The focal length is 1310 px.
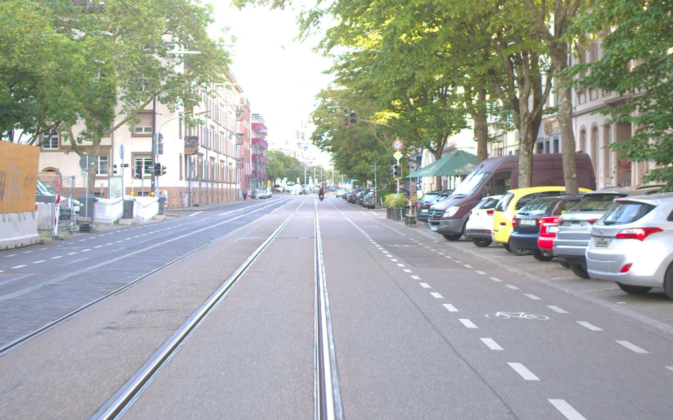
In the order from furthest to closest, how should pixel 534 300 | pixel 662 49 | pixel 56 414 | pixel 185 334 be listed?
pixel 662 49, pixel 534 300, pixel 185 334, pixel 56 414

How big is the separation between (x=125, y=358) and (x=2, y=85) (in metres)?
38.0

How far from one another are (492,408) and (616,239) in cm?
937

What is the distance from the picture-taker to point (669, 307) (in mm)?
17585

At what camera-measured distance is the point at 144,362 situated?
11.6 m

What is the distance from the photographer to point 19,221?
3677 cm

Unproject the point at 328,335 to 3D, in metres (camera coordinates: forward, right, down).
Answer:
(13.86, -0.08, 1.32)

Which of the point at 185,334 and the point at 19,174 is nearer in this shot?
the point at 185,334

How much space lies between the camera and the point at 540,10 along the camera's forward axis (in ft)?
99.4

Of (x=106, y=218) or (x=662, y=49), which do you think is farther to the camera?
(x=106, y=218)

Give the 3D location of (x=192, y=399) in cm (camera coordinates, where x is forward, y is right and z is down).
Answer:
(946, -104, 136)

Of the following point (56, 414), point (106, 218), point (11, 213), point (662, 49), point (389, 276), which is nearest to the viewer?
point (56, 414)

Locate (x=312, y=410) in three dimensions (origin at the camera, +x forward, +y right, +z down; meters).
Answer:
(9.01, -0.17, 1.37)

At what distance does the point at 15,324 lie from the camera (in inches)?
590

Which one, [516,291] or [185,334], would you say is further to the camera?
[516,291]

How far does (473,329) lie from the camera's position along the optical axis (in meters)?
14.7

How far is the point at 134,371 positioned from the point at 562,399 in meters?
3.60

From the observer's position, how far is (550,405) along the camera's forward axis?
953 centimetres

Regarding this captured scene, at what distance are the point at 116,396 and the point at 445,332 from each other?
5.39 m

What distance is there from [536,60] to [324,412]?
29153mm

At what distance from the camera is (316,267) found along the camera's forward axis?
1005 inches

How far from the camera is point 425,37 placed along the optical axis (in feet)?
142

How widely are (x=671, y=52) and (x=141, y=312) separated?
874 cm
